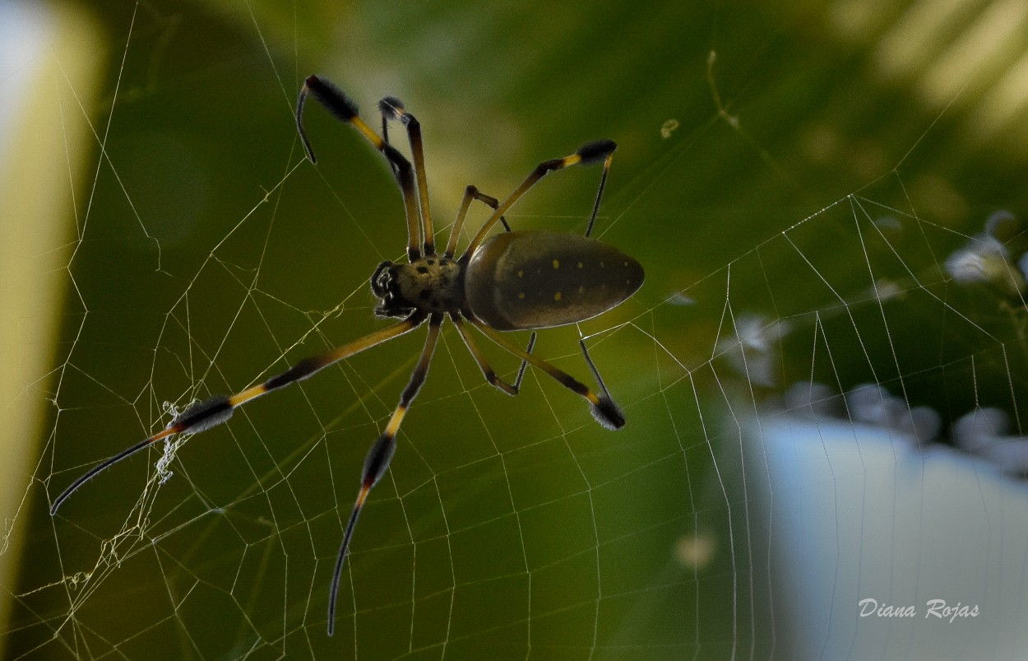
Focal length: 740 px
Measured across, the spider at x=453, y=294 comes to 5.0 centimetres.
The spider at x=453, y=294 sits 8.6 centimetres from the camera.
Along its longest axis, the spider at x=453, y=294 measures 7.2 centimetres.
